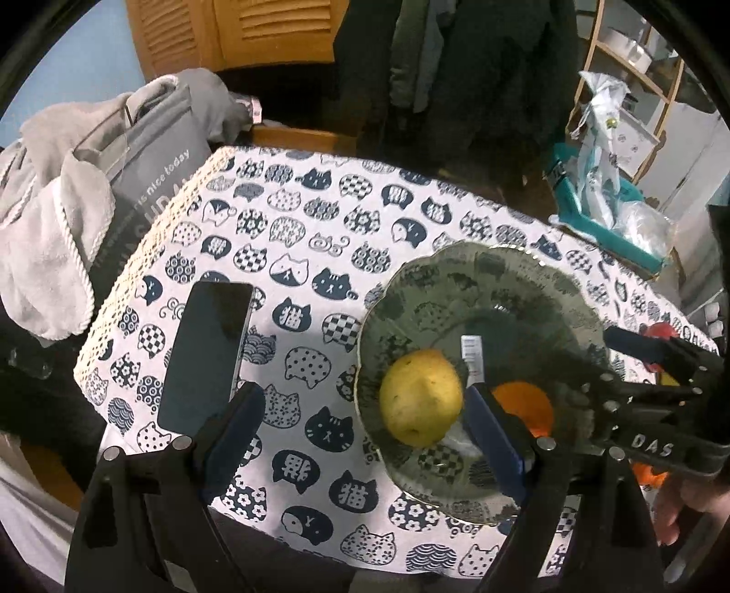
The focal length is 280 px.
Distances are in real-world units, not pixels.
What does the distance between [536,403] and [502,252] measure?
0.16 meters

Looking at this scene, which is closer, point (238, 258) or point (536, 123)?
point (238, 258)

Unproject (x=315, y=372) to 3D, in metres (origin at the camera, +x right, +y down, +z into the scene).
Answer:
(-0.043, 0.058, 0.245)

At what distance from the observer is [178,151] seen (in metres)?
0.32

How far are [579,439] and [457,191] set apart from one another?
0.32m

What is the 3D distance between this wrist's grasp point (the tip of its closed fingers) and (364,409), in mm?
66

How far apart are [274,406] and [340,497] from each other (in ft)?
0.32

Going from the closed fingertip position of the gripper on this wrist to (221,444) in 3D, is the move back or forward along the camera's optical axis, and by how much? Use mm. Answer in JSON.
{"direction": "back", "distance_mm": 58}

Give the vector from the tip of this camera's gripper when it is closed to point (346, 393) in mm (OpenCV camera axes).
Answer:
(-14, 40, 106)

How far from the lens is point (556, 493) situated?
0.05 meters

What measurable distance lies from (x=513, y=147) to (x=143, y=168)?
0.68m

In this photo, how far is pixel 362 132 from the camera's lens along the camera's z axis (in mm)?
607

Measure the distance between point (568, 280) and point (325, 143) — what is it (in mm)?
664

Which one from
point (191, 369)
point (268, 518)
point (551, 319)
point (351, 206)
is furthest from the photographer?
point (351, 206)

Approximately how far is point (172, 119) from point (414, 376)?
1.541ft

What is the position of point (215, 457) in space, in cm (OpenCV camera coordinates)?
(-4.5, 4.5, 6.8)

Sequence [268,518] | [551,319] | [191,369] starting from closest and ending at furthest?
[268,518] < [191,369] < [551,319]

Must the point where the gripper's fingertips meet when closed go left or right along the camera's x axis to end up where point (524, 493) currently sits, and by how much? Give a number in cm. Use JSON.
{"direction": "right", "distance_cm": 4.6}

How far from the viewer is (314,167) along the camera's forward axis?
333mm

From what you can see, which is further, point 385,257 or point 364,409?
point 385,257

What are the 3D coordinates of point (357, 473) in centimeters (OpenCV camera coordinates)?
(-0.4, 13.3, 19.7)

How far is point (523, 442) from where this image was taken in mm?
70

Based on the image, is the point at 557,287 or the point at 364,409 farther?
the point at 557,287

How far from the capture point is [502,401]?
0.18 m

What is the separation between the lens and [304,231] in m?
0.31

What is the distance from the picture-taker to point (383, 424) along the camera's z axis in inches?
7.33

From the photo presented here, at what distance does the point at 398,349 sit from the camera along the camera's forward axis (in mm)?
260
